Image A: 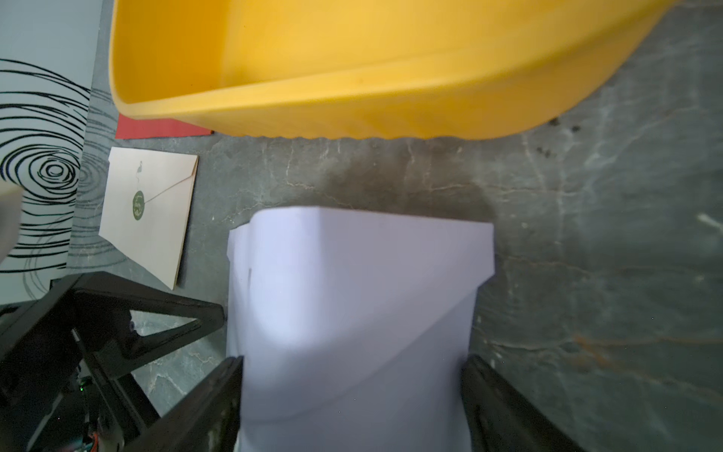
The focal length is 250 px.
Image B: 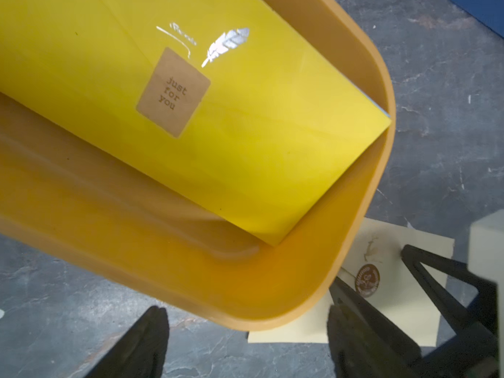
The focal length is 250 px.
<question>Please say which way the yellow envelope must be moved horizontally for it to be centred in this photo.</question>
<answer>Right.</answer>
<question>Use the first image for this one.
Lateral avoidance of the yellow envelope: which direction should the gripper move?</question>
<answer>Right.</answer>
